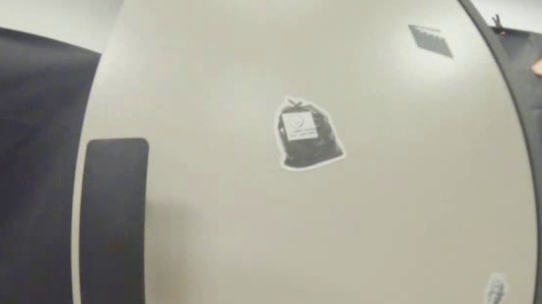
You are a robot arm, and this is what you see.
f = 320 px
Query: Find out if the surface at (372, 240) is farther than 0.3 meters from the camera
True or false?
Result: false
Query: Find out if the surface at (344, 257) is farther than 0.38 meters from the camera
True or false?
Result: false
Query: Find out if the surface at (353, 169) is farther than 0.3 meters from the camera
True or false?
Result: false
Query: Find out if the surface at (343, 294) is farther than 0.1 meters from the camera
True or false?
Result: true
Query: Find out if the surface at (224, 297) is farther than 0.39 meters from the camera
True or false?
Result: false
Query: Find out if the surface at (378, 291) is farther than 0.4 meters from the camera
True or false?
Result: false
